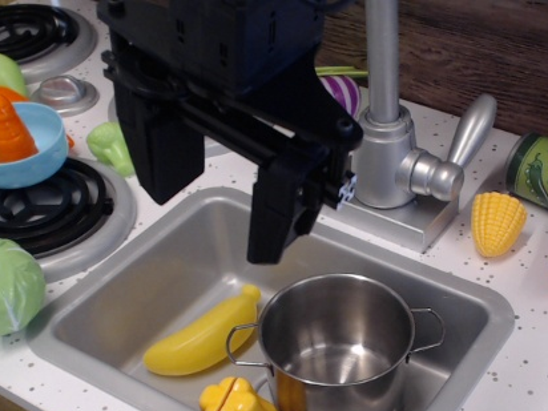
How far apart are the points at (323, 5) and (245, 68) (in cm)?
4.1
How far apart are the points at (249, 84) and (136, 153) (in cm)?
6.5
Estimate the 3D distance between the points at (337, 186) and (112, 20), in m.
0.094
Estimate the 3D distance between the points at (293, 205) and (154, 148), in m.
0.062
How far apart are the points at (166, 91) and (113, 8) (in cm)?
3.1
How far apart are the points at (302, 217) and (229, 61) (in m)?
0.072
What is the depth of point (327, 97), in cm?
26.0
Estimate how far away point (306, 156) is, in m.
0.259
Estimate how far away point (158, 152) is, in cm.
29.4
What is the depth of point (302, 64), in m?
0.269
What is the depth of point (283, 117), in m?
0.250
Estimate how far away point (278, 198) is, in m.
0.265
